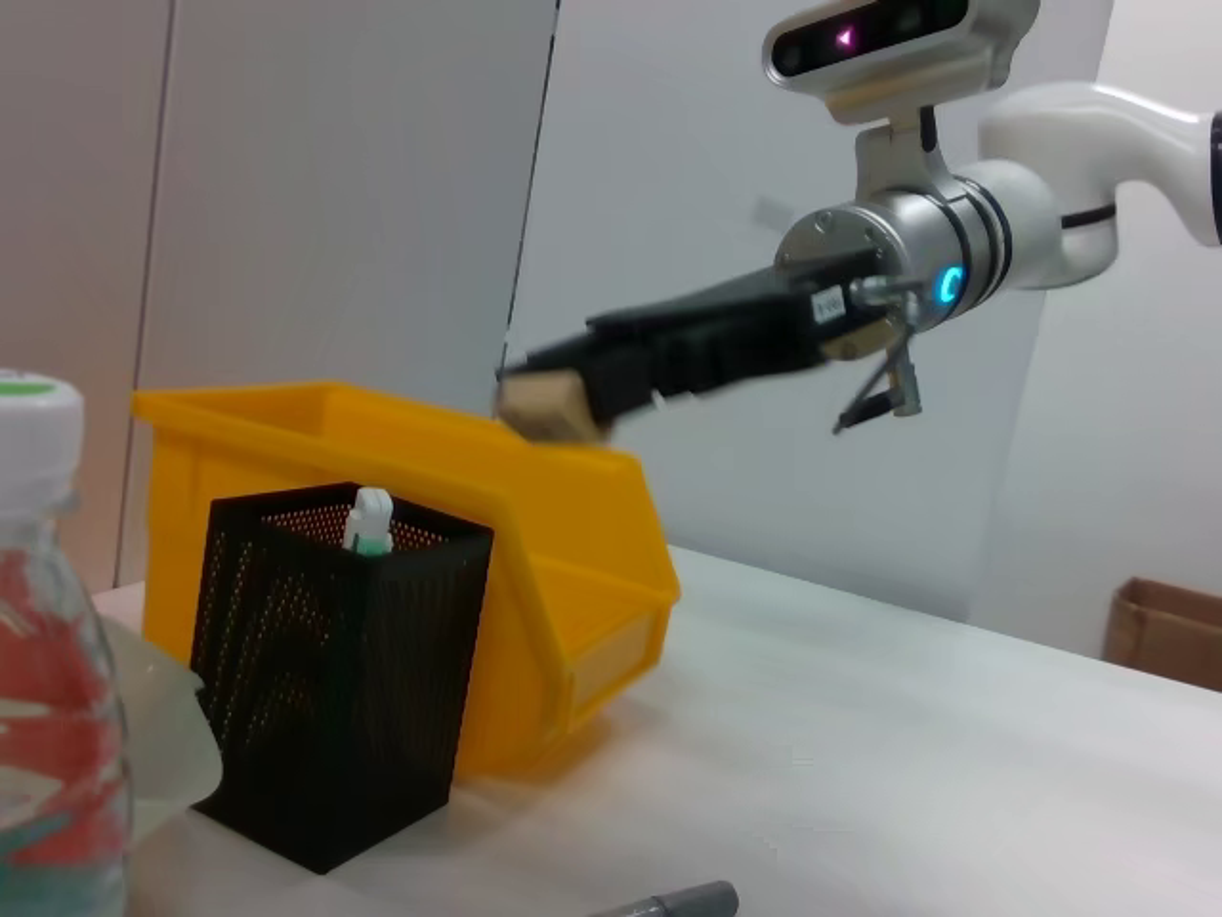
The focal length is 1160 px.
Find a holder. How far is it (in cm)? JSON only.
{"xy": [335, 669], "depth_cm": 37.5}
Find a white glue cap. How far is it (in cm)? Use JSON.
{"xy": [367, 522], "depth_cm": 36.4}
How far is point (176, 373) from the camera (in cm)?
61.4
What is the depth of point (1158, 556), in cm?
269.6
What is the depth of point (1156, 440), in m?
2.66
